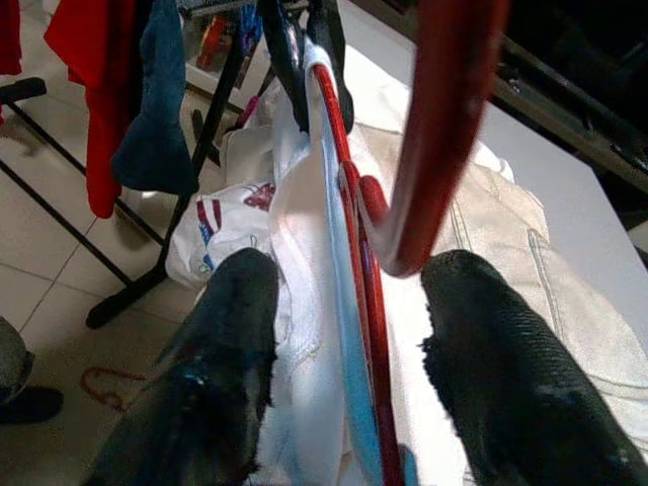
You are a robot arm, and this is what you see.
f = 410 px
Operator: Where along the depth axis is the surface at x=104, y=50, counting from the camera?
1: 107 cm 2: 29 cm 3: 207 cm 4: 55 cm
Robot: 4: 55 cm
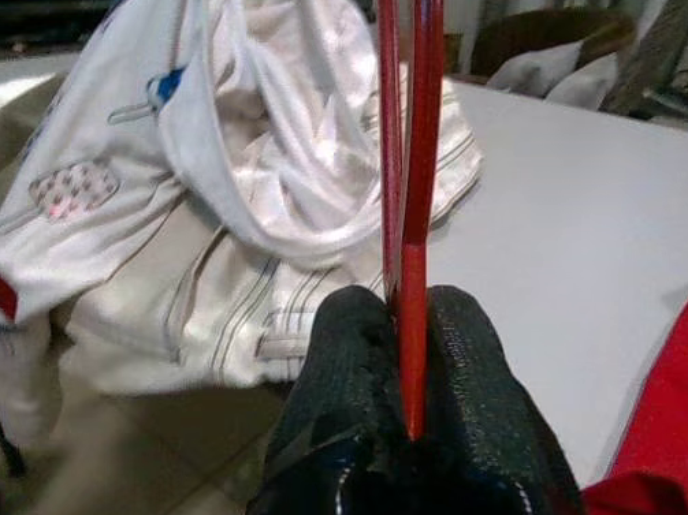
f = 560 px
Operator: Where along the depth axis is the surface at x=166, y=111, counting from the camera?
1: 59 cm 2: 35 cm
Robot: 2: 35 cm
